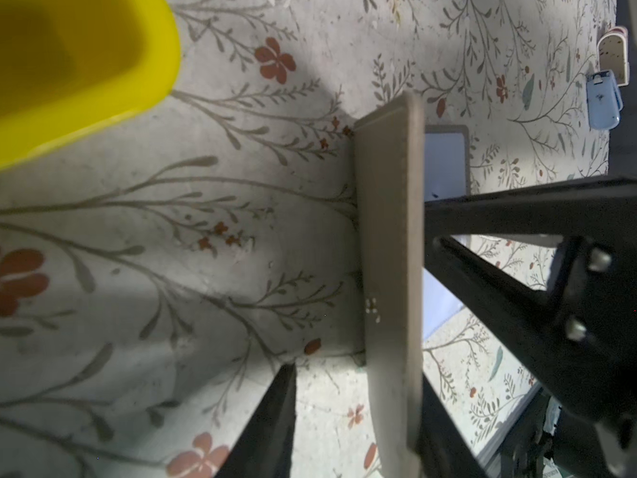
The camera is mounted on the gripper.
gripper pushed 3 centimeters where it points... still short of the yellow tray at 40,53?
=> No
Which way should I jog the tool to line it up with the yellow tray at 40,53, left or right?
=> The answer is left.
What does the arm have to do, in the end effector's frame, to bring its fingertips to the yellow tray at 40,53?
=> Move the gripper 6.6 centimeters left, 8.3 centimeters up and 1.5 centimeters forward.
